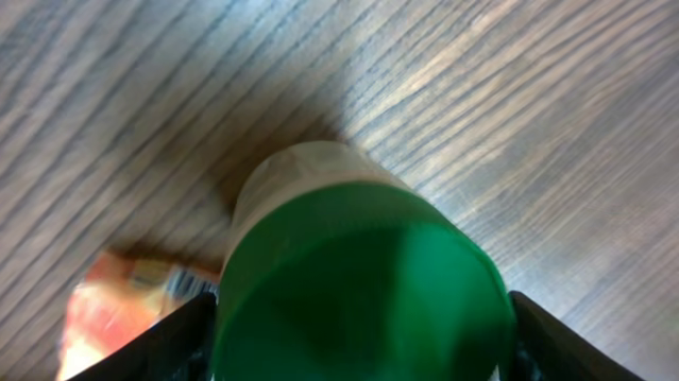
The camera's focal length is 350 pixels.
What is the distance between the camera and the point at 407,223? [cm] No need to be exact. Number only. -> 6
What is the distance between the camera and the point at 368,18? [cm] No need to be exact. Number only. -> 13
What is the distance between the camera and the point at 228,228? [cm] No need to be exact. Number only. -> 14
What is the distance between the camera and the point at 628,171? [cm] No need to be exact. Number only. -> 18
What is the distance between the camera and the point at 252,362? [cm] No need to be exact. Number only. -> 6
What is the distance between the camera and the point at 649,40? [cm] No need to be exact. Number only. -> 16
